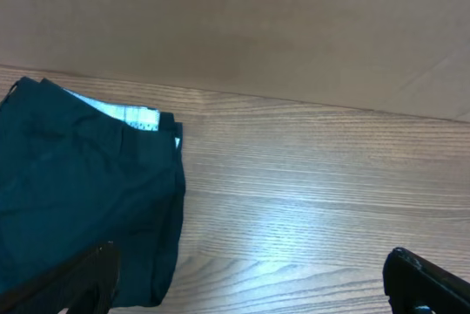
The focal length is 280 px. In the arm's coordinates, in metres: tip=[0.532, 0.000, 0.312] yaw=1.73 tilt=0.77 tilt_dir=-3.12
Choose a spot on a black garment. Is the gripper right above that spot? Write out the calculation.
Black garment: at (79, 177)
Going straight down, the gripper lands at: (221, 249)
Offset right in the picture ≈ -0.185 m
Offset up in the picture ≈ 0.084 m
Picture right, in the arm's axes = (cos(yaw), sin(yaw)) = (cos(1.73), sin(1.73)) = (-0.159, 0.987)
Picture up, in the arm's axes = (-sin(yaw), cos(yaw)) = (-0.987, -0.159)
Move = offset right * picture right + offset up * picture up = -0.185 * (-0.159, 0.987) + 0.084 * (-0.987, -0.159) = (-0.053, -0.196) m
Target = tip + move = (0.532, 0.000) + (-0.053, -0.196) = (0.479, -0.196) m
Length of the move = sqrt((-0.053)^2 + (-0.196)^2) = 0.203 m
Lined up (within 0.02 m)? 0.203 >= 0.02, so no
